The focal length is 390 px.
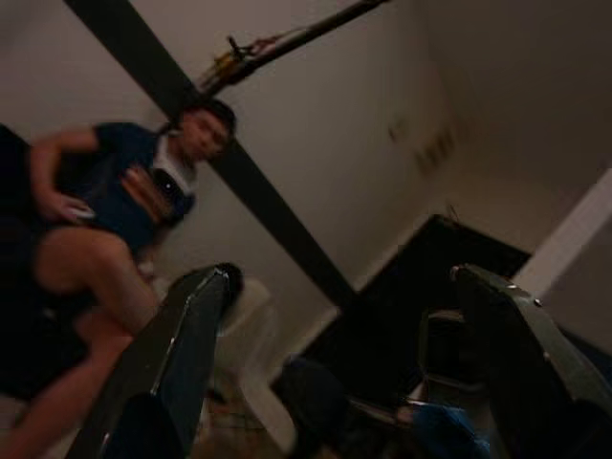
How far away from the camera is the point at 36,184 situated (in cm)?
106.6

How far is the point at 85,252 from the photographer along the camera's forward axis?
900mm

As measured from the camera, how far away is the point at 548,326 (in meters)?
0.08

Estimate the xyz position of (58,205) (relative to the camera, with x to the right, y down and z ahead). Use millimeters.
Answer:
(-682, -52, 1040)

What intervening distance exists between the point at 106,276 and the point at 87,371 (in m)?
0.24

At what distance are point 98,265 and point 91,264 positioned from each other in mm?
27

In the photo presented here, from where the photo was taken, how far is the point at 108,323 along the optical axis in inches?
36.73

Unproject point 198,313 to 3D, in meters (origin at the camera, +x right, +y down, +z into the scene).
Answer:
(-0.025, 0.020, 0.086)

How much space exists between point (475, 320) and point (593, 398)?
3.3cm

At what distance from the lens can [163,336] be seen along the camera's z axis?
7.6 centimetres

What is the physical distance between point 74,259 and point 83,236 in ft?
0.19

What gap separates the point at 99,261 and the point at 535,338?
0.96 m

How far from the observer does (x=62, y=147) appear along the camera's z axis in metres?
1.15

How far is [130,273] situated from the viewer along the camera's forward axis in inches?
35.62

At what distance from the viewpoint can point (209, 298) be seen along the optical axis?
0.317ft

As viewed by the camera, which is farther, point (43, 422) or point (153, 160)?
point (153, 160)

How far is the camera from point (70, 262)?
3.029 ft

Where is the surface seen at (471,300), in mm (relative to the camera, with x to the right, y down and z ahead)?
(44, 21, 105)

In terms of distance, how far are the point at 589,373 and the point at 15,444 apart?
1.18m
